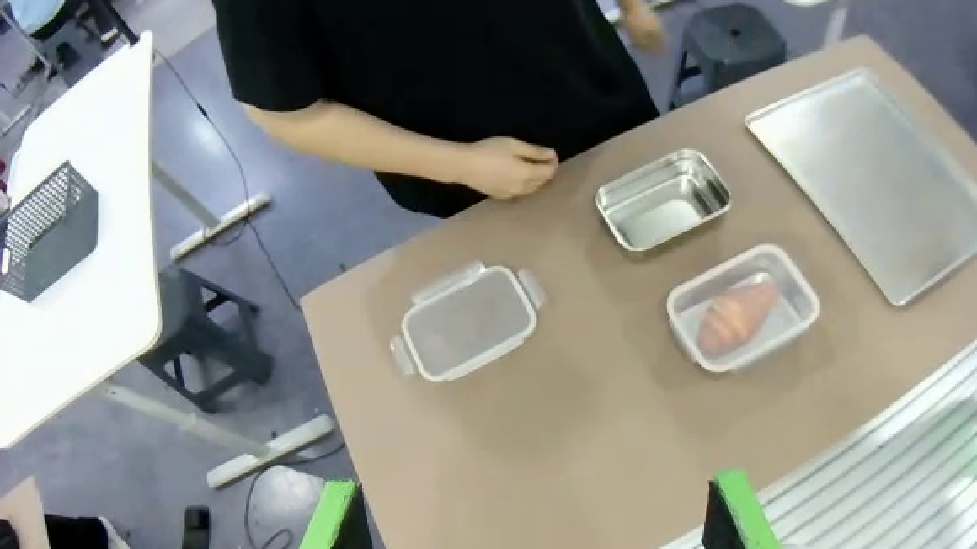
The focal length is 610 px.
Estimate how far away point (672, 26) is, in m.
2.273
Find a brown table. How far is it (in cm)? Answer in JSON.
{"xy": [556, 467], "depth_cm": 79.4}
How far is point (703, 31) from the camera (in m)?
1.681
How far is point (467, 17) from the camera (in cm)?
73.3
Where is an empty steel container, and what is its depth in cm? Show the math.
Position in the image: (661, 201)
Edge pixels: (645, 165), (680, 234)
Apparent size = √((680 − 645)² + (234 − 165)²) = 77 px
True size ≈ 11.9 cm
Depth = focal length × true size / apparent size = 610 × 11.9 / 77 = 94.3 cm
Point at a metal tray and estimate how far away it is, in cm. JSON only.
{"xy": [880, 181], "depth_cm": 88.7}
